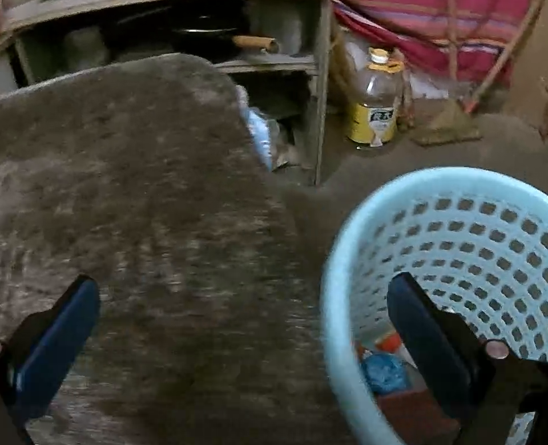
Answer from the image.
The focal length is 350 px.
From the camera's point of view, is the point at (62,139) or the perforated blue plastic basket at (526,232) farther away?
the point at (62,139)
Which is closest to the camera between the point at (135,49) and the point at (53,232)?
the point at (53,232)
How far into the scene is the point at (84,148), counting from the camera? I need it in cm. No need to be exact. Don't use digits.
twenty-nine centimetres
How far is the point at (484,259) from me, looking through this camera? I need it in cm. No need to be exact. Don't use digits.
thirty centimetres
How far do you reckon the point at (84,148) is from the perforated blue plastic basket at (526,232)? I need it in cm. No need to be exact. Don't use digits.
forty-one centimetres
depth of the point at (206,255)
I need it in cm. No need to be exact. Don't use digits.
twenty-one centimetres
If I'm looking through this camera, how far away is the point at (286,177)? I need it in cm. No need to be exact. Don't use digits.
one hundred four centimetres
So how far is the point at (62,139) from the point at (286,177)? I need it in cm. No need to be exact. Don't use digits.
seventy-eight centimetres
